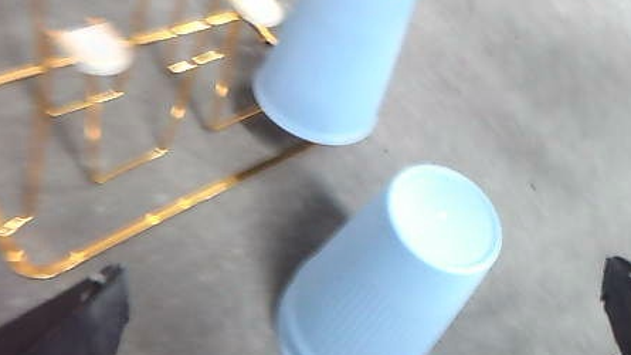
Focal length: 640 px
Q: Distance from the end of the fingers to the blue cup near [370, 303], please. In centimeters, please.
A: 17.6
